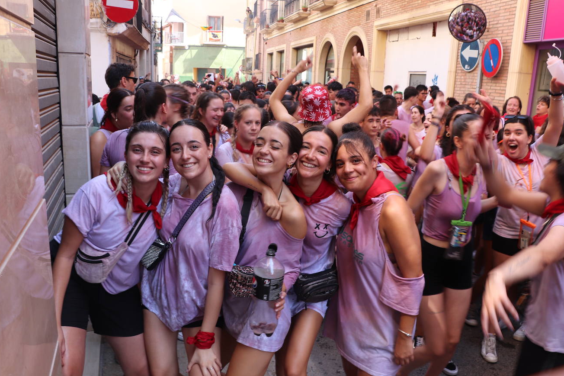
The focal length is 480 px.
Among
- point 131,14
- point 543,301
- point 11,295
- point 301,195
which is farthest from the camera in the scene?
point 131,14

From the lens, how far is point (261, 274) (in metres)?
2.58

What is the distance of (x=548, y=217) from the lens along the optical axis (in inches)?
96.6

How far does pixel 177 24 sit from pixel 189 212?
54665 millimetres

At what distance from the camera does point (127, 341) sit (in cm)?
273

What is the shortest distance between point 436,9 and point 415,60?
1.92m

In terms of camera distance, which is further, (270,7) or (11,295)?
(270,7)

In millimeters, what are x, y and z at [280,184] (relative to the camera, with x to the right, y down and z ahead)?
(-12, -18, 2885)

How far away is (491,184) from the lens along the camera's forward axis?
9.64 ft

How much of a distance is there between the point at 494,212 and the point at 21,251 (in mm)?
5050

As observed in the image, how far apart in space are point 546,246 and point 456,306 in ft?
4.51

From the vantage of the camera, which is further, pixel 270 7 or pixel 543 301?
pixel 270 7

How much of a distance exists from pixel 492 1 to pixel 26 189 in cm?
1157

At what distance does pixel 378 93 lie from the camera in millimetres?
8773

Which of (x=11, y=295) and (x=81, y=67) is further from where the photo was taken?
(x=81, y=67)

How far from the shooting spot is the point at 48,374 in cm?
159

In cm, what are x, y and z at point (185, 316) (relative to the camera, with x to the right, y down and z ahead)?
(-54, 72, 268)

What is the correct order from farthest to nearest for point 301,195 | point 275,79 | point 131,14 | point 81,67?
point 275,79 > point 131,14 > point 81,67 > point 301,195

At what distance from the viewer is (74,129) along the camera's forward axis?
16.2 feet

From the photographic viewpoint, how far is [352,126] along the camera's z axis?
3929mm

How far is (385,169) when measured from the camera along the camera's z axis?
4.26 m

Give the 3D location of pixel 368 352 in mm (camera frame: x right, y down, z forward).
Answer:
(496, 948, 2739)

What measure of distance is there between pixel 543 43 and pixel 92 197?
994 centimetres
